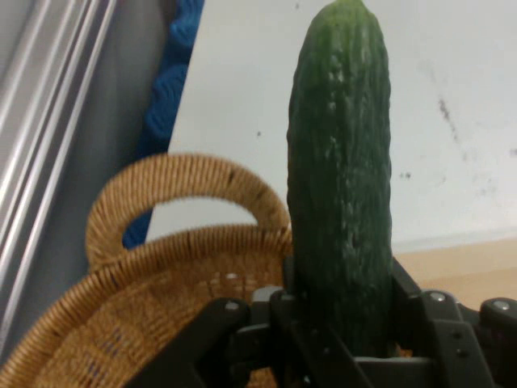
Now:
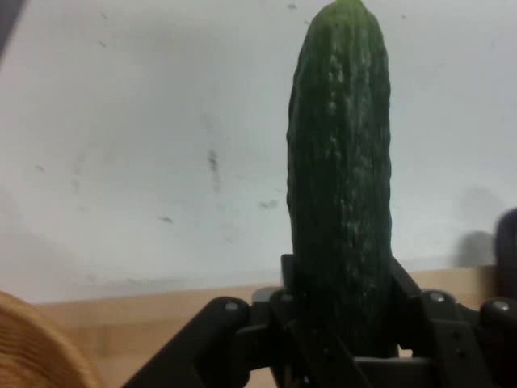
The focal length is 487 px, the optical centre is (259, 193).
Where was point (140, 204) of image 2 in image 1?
hidden
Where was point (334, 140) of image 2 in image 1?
moved
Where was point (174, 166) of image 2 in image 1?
[402, 121]
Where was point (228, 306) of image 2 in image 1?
on the gripper
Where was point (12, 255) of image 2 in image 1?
[250, 221]
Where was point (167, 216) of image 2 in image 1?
[406, 172]
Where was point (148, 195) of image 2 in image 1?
hidden
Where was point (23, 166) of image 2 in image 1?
[244, 135]
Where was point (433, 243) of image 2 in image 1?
out of view
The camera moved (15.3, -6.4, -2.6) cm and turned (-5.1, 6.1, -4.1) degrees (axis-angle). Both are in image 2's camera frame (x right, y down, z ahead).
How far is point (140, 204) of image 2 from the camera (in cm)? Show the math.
In image 1: hidden, so can't triangulate
Estimated depth ≈ 41.7 cm
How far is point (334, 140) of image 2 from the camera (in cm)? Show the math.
In image 1: it moved, so can't triangulate
Estimated depth ≈ 13.7 cm
